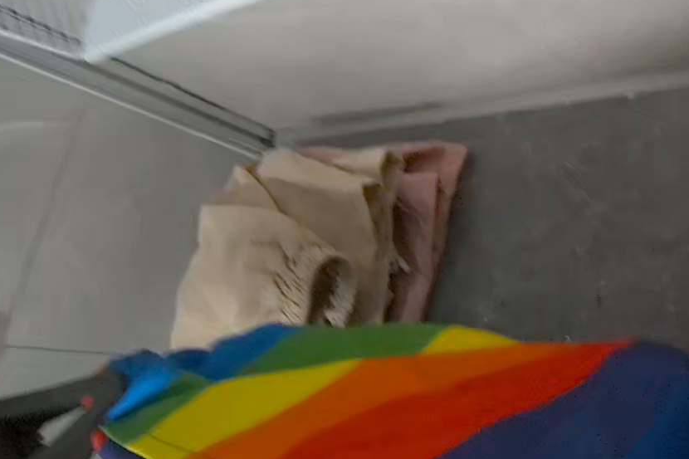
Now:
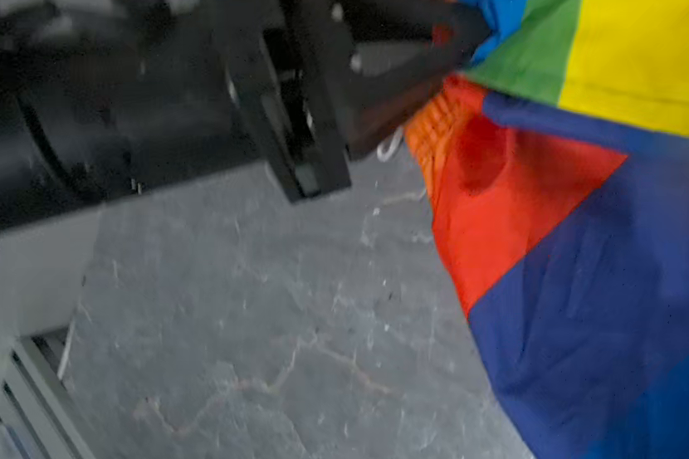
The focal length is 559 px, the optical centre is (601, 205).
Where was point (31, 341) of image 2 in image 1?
out of view
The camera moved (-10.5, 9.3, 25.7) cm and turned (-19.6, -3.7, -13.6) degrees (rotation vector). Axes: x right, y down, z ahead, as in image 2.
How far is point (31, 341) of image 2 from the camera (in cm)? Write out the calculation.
Match in image 1: out of view, so can't triangulate
Estimated depth ≈ 51.2 cm
